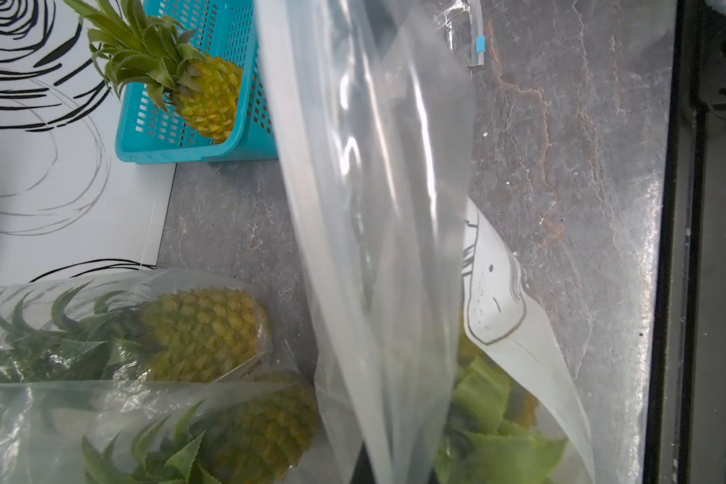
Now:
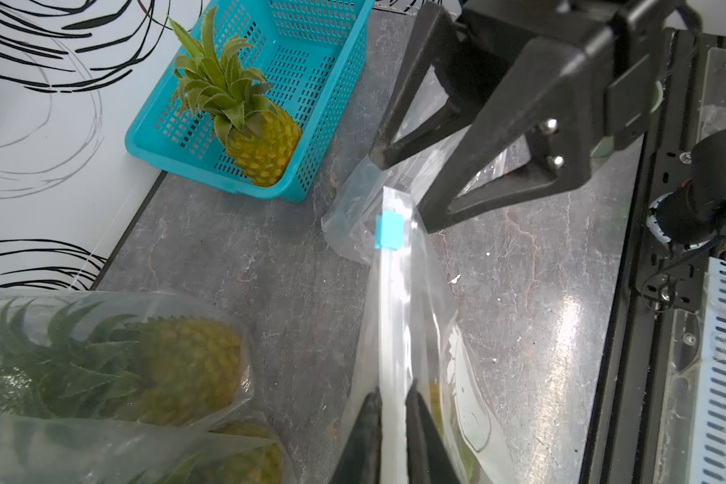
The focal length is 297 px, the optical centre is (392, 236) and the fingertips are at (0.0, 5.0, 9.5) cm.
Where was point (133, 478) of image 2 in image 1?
[144, 429]
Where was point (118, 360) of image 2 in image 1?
[114, 331]
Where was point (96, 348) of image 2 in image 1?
[84, 322]
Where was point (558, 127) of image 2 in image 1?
out of view
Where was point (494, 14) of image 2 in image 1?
out of view
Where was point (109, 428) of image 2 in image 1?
[111, 388]
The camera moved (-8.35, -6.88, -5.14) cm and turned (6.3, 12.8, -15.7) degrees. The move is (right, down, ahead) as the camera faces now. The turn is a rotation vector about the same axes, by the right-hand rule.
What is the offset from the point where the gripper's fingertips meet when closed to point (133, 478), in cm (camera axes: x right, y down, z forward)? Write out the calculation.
Same point in image 1: (144, 429)
Lens distortion: small
With the camera's turn undone = (144, 429) rotated by (-6.3, -12.8, 15.7) degrees = (-103, 431)
Shift in x = -103 − 133 = -236 px
Pixels from centre = -103 − 392 = -495 px
Depth = (focal length × move right − pixels from centre × move ahead) ÷ shift = (297 × (-8.35) − (-495) × (-5.14)) ÷ (-236) = (-2479.95 − 2544.3) ÷ (-236) = -5024.25 ÷ (-236) = 21.3 cm
Right of the camera ≈ -18.7 cm
Down from the camera ≈ 16.3 cm
Offset = (right, down, depth) − fingertips = (-18.7, 16.3, 21.3) − (0.0, 5.0, 9.5) = (-18.7, 11.3, 11.8) cm
Would the fingertips close on that exact spot? no
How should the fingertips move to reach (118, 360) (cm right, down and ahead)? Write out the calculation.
Same point in image 1: (114, 331)
Lens distortion: small
With the camera's turn undone = (114, 331) rotated by (-6.3, -12.8, 15.7) degrees = (-90, 285)
Shift in x = -90 − 118 = -208 px
Pixels from centre = -90 − 392 = -482 px
Depth = (focal length × move right − pixels from centre × move ahead) ÷ shift = (297 × (-8.35) − (-482) × (-5.14)) ÷ (-208) = (-2479.95 − 2477.48) ÷ (-208) = -4957.43 ÷ (-208) = 23.8 cm
Right of the camera ≈ -22.1 cm
Down from the camera ≈ 9.3 cm
Offset = (right, down, depth) − fingertips = (-22.1, 9.3, 23.8) − (0.0, 5.0, 9.5) = (-22.1, 4.3, 14.3) cm
Would the fingertips close on that exact spot? no
